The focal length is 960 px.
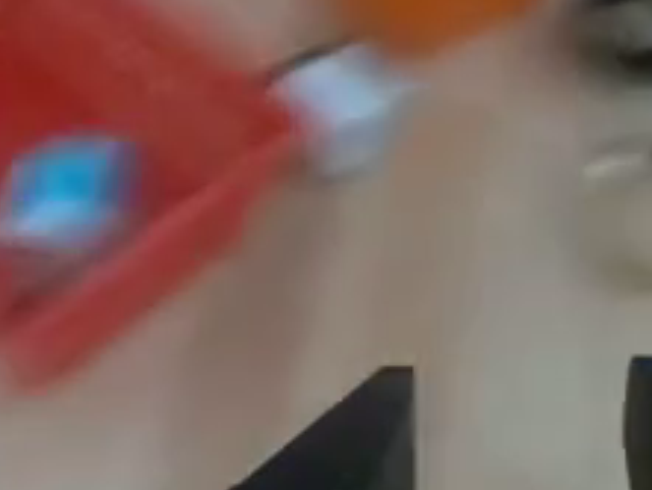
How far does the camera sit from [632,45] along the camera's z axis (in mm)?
366

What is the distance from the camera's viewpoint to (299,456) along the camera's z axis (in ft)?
0.267

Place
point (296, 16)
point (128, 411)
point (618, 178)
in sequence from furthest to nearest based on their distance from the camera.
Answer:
point (296, 16), point (618, 178), point (128, 411)

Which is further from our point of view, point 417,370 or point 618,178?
point 618,178

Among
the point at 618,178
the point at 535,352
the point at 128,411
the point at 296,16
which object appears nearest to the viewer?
the point at 128,411

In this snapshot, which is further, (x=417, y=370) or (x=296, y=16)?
(x=296, y=16)

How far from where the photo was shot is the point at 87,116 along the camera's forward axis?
34.3 cm

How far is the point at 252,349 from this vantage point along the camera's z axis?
0.986 ft

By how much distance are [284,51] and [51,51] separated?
0.277 feet

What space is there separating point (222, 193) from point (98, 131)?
8.7 cm

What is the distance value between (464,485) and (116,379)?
107 mm

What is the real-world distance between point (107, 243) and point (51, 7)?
0.101 metres

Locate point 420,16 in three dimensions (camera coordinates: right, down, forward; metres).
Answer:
(0.035, -0.084, 0.350)

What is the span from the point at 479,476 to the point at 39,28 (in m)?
0.221

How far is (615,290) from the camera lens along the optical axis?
1.068 ft

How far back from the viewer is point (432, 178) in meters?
0.346

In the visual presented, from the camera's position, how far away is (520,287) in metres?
0.323

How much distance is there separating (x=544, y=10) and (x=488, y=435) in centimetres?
20.2

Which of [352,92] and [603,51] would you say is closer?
[352,92]

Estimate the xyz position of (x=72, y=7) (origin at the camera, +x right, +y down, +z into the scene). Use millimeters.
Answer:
(-85, -80, 334)

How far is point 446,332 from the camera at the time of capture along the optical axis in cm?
31.0

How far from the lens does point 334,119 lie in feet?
1.054

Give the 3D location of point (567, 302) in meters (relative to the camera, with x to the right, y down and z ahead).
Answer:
(0.083, 0.020, 0.320)
